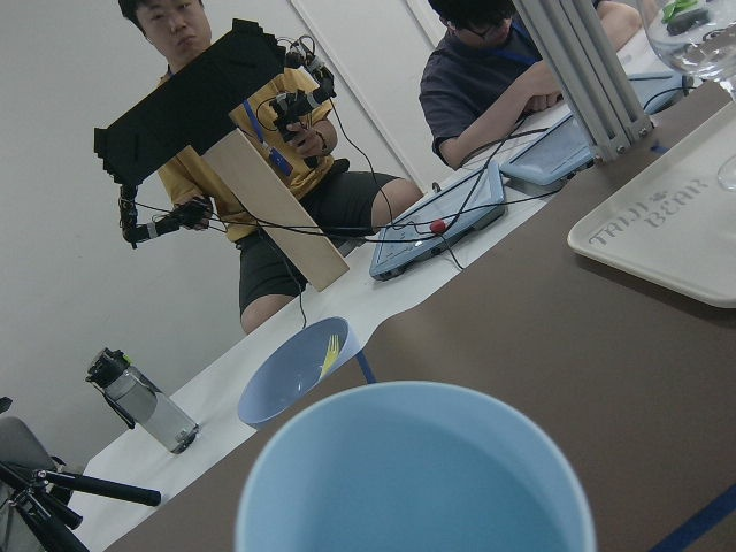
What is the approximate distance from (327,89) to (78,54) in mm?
1453

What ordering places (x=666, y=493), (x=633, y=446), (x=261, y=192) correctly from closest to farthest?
1. (x=666, y=493)
2. (x=633, y=446)
3. (x=261, y=192)

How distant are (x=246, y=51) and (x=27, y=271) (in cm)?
172.0

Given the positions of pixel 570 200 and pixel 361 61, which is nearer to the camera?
pixel 570 200

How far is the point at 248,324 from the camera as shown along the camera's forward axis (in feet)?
4.419

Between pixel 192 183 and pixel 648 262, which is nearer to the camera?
pixel 648 262

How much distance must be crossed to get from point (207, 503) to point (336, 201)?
102.7cm

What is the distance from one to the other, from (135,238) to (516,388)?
112.2 centimetres

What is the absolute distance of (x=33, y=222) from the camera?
2197 millimetres

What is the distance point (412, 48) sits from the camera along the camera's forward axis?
7.850ft

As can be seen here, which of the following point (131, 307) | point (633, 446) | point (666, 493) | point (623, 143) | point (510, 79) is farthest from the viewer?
point (131, 307)

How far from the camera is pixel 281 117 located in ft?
4.160

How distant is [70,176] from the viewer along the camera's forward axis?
2.193 metres

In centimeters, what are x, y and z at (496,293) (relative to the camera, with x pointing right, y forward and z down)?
(13.1, 55.0, 1.5)

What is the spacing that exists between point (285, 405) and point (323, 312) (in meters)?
0.361

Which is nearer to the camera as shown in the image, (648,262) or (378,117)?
(648,262)

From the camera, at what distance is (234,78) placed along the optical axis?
3.509ft

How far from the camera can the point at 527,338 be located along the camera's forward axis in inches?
18.22

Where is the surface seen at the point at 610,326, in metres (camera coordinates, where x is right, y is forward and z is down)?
(0.186, 0.413, 0.036)

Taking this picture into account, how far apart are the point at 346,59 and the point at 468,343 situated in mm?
2099

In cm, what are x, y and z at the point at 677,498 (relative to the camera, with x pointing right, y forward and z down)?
(16.4, 28.2, 11.6)

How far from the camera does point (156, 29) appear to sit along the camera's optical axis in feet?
4.894

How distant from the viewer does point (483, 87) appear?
1377mm
